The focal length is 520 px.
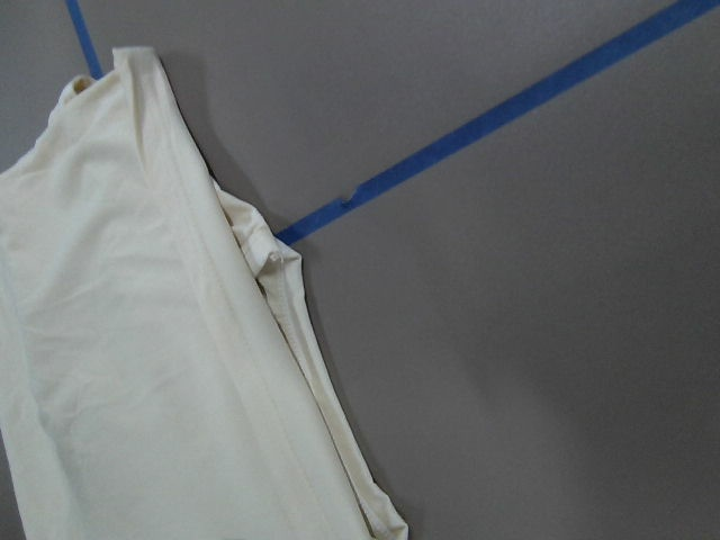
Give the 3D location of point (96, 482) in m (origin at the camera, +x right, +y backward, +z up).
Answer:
(-0.177, -0.346, -0.143)

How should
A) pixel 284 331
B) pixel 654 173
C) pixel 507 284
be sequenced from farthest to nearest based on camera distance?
pixel 284 331 → pixel 507 284 → pixel 654 173

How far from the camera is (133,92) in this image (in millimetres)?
324

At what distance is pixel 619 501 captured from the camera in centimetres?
22.0

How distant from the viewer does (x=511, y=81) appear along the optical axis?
0.769ft

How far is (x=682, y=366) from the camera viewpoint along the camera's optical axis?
8.23 inches

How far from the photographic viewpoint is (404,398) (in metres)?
0.26

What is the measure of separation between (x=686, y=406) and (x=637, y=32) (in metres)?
0.15

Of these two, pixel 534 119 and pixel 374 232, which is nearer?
pixel 534 119

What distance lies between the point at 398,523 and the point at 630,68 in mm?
234

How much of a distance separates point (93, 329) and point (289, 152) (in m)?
0.18

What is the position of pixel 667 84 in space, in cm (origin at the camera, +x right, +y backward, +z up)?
(12.3, -20.8, 7.4)

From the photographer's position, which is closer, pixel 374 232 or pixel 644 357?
pixel 644 357

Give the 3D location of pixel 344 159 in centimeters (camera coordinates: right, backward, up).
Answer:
(-0.9, -27.2, 5.7)

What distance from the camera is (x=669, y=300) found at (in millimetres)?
210

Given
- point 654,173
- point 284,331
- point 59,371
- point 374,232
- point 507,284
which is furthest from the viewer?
point 59,371

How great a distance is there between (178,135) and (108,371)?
0.16 m

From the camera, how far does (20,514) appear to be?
388 millimetres

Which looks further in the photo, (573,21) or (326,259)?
(326,259)

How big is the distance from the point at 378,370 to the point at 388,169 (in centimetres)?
10.2

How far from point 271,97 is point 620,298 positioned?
0.674 feet

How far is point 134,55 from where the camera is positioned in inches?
13.07

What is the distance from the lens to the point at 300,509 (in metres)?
0.28
